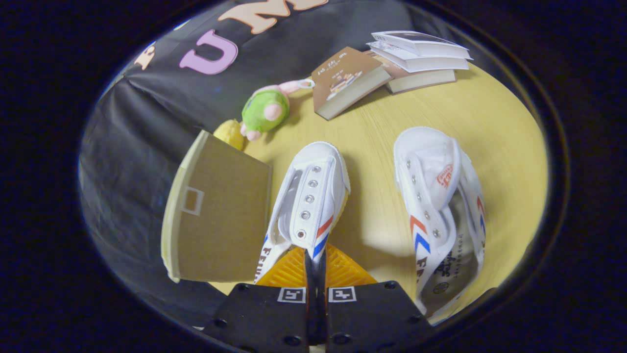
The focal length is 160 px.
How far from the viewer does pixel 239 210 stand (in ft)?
0.807

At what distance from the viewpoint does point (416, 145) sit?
14.5 centimetres

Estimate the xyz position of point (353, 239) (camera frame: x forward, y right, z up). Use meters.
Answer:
(0.208, 0.051, -0.090)

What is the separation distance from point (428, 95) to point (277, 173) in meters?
0.355

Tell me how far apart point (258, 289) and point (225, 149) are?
27.1cm

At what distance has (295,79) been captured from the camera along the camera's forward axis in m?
0.632

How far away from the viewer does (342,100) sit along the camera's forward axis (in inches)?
9.99

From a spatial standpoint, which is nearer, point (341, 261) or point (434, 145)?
point (341, 261)

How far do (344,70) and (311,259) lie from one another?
1.236 ft

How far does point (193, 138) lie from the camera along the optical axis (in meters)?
0.724

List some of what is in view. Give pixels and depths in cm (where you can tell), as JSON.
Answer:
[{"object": "brown book", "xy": [345, 80], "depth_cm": 23.9}, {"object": "yellow table", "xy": [499, 127]}, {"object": "white canvas shoe", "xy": [313, 191], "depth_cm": 14.3}, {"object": "tan storage box", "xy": [215, 220], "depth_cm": 20.0}]

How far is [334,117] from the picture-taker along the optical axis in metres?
0.297

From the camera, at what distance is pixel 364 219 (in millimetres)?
209

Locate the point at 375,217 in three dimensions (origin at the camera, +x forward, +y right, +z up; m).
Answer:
(0.202, 0.078, -0.053)

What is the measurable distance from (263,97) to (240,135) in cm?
22.1

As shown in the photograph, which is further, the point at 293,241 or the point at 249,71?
the point at 249,71

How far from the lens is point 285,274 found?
9.1 cm

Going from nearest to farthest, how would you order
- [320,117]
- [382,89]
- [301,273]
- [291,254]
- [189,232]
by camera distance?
1. [301,273]
2. [291,254]
3. [189,232]
4. [382,89]
5. [320,117]
